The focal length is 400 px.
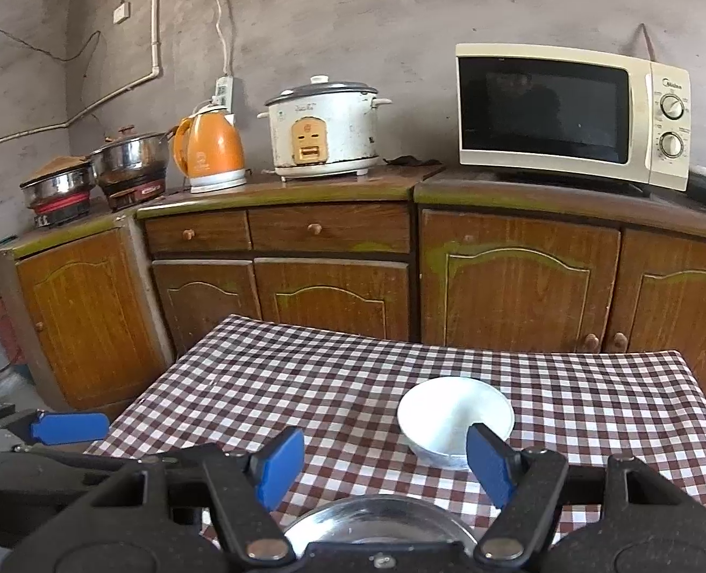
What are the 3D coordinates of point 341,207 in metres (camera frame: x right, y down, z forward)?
(-0.025, -0.157, 0.789)

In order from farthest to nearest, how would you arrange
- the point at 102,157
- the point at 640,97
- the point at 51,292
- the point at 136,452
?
the point at 102,157, the point at 51,292, the point at 640,97, the point at 136,452

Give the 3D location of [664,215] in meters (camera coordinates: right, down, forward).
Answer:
(0.532, -0.143, 0.532)

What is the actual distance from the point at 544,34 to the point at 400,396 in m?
1.049

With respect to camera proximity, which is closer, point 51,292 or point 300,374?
point 300,374

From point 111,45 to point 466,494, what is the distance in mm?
2182

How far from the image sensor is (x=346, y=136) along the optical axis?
87.7 cm

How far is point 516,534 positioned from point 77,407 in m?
1.441

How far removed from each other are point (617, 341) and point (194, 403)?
29.84 inches

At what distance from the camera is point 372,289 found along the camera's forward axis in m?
0.828

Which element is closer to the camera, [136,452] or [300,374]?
[136,452]

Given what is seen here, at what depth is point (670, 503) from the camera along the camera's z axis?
53 mm

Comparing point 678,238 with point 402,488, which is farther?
point 678,238

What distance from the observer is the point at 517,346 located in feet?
2.396

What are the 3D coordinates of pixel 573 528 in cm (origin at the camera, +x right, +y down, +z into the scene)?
(21.7, 23.6, 29.8)

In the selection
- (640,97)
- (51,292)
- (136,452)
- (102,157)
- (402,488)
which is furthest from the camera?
(102,157)

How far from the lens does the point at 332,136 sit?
86.5 centimetres

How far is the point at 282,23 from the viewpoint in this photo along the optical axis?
114.1 centimetres

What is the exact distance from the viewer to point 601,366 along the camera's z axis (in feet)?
1.840

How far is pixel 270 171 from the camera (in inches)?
50.65

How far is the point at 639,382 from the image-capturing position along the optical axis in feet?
1.632

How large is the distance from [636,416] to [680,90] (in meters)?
0.593

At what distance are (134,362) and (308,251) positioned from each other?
0.715m
